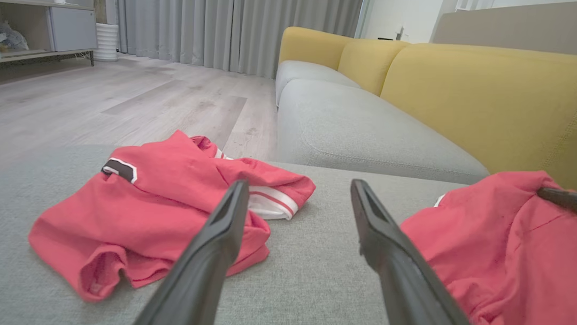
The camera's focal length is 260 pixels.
Prompt: What's the distance from my viewpoint to point (93, 2)?
Response: 253.9cm

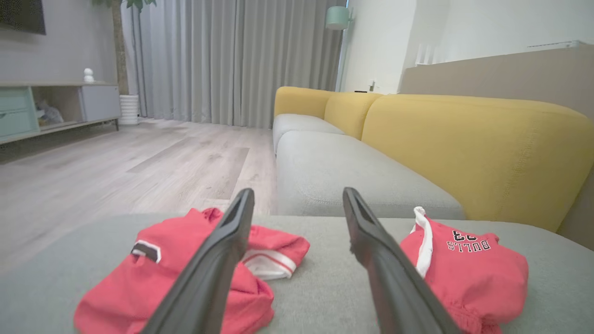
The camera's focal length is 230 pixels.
Prompt: What's the distance from my viewpoint to point (471, 221)?
Response: 52.6cm

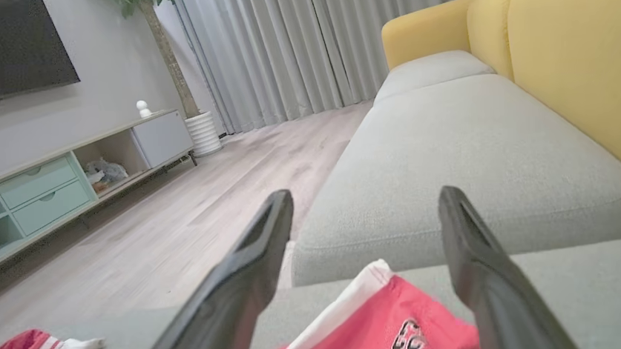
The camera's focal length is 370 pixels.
Prompt: What's the distance from my viewpoint to point (118, 299)?
Response: 140.9cm

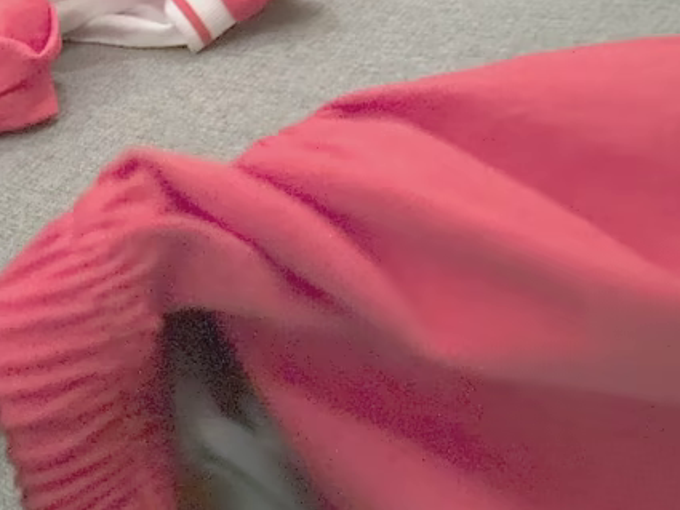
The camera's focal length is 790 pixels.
Prompt: What's the distance from my viewpoint to point (410, 37)?
Response: 26.5cm

